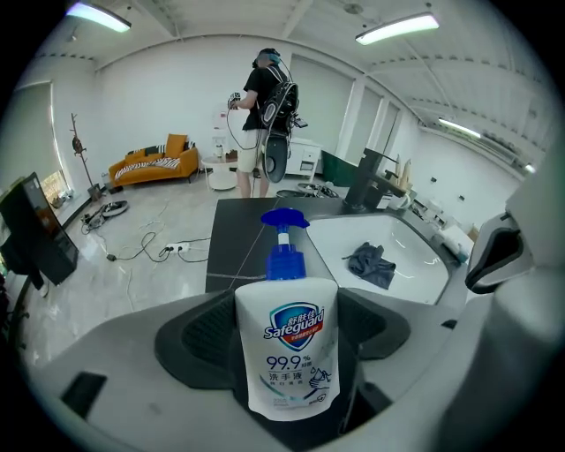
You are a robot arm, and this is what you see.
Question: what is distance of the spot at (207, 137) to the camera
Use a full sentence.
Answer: In camera coordinates, the spot at (207, 137) has a depth of 2.05 meters.

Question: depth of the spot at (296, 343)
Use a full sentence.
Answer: The photo places the spot at (296, 343) at a depth of 0.06 meters.

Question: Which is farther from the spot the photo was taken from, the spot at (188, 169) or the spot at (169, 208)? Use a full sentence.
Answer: Ranking the spot at (188, 169) and the spot at (169, 208) by depth, the farther comes out as the spot at (188, 169).

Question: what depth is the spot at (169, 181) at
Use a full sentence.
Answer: The spot at (169, 181) is at a depth of 1.95 meters.

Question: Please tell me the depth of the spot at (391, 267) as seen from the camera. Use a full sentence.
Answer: Looking through the camera, the spot at (391, 267) is about 0.38 meters away.

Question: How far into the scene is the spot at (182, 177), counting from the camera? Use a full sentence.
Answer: The spot at (182, 177) is at a depth of 1.84 meters.

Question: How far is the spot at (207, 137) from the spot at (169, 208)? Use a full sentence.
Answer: The real-world distance between the spot at (207, 137) and the spot at (169, 208) is approximately 1.60 meters.

